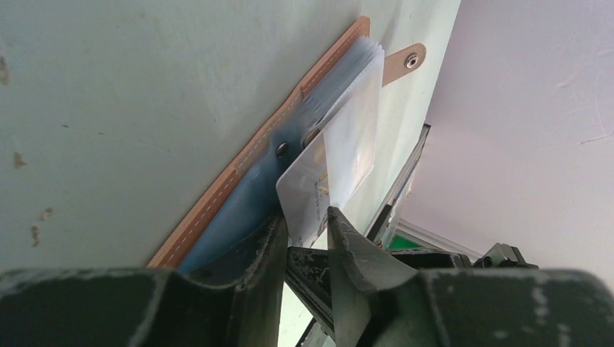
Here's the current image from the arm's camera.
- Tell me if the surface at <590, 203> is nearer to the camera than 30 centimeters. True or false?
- false
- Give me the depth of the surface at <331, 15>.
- approximately 12.6 centimeters
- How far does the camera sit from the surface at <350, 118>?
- approximately 14.2 centimeters
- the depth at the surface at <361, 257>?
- approximately 8.4 centimeters
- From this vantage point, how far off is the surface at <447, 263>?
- approximately 14.6 centimeters
